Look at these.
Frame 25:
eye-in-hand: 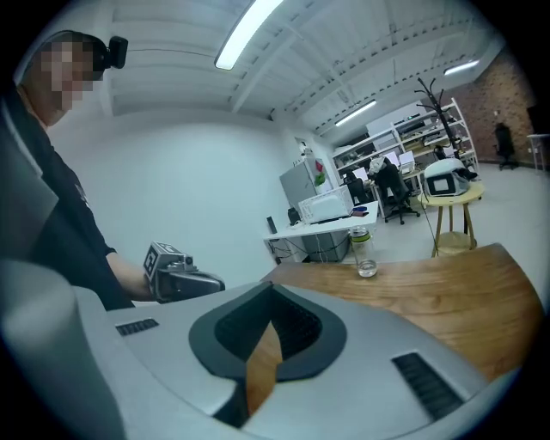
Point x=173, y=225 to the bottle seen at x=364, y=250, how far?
1423 mm

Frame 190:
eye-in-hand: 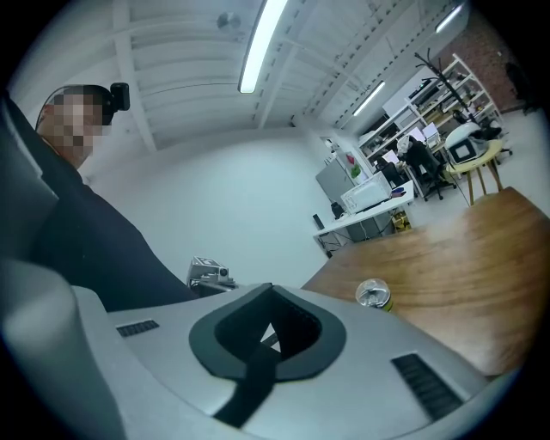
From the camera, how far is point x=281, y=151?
2005 mm

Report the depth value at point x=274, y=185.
1749 mm

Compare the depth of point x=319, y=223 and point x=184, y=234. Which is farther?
point x=319, y=223

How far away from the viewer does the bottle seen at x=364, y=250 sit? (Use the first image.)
358 mm

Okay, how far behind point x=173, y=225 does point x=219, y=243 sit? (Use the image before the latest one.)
245 mm

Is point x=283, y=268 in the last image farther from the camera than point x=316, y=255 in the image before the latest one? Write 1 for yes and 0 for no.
0

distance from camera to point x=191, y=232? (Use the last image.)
1242 mm

